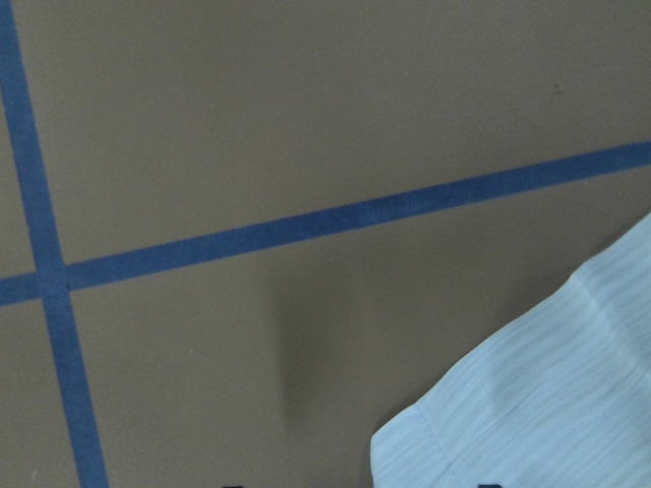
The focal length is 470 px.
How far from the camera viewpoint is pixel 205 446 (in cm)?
17.4

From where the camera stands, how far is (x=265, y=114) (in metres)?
0.181

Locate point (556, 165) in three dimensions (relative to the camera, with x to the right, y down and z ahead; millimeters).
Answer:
(92, -32, 188)

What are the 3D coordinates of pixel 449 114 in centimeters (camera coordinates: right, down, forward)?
(4.8, -5.2, 18.6)

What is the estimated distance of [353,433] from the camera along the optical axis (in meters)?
0.178

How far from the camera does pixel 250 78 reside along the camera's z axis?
0.596 ft

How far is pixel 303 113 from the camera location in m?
0.182

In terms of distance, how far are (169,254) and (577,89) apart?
173mm

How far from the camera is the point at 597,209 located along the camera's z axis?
0.188m

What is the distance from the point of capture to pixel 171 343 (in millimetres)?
175

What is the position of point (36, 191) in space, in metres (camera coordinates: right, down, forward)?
(-0.107, -0.020, 0.174)

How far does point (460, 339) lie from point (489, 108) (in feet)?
0.300

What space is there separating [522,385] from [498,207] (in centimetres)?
6.9

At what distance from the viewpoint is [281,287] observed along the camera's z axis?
179mm

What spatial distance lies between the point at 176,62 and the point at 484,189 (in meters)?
0.128

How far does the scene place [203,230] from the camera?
178mm

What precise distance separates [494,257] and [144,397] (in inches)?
5.60

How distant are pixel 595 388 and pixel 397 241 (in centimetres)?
9.5
